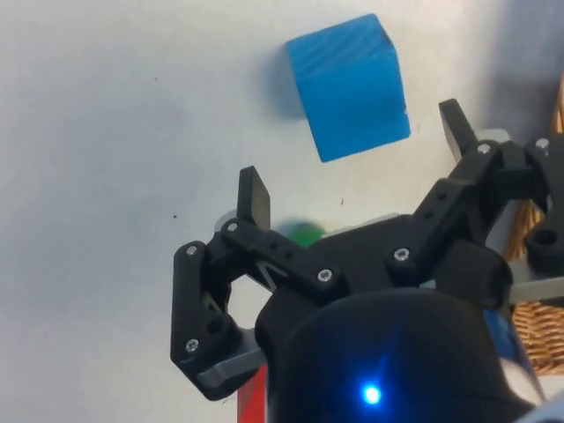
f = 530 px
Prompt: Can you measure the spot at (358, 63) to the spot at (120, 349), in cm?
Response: 31.7 cm

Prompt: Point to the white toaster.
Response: white toaster not found

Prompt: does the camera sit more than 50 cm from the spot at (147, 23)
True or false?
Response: false

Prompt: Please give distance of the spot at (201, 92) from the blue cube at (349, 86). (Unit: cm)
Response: 9.3 cm

